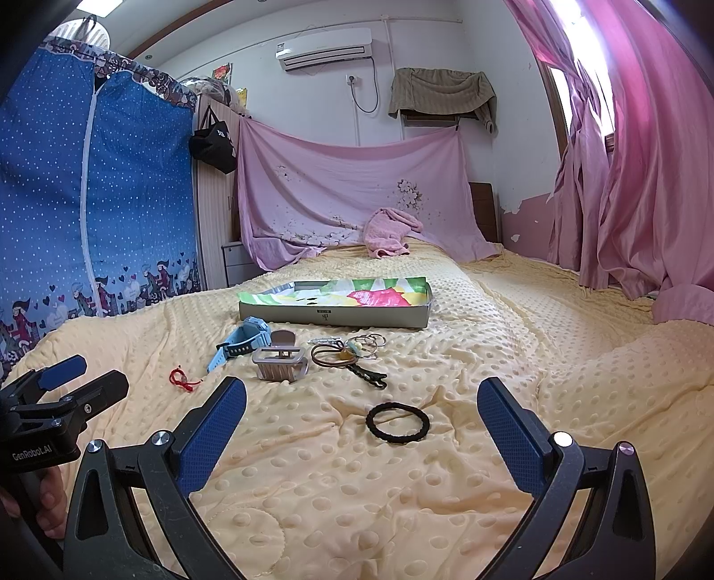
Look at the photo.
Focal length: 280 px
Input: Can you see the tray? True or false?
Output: True.
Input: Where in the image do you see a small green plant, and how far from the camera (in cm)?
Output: Not found.
